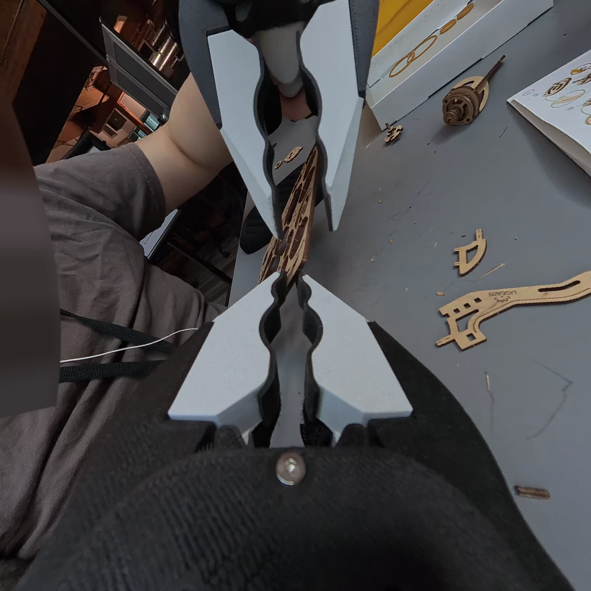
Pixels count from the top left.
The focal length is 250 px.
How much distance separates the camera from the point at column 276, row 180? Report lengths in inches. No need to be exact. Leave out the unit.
20

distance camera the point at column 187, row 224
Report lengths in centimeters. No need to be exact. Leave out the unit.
233

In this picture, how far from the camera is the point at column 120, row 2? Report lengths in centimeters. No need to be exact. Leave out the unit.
359

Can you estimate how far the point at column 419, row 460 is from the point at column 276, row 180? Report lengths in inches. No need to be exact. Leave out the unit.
21

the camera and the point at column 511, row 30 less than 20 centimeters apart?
no

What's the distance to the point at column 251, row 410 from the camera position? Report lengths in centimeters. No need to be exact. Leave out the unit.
7

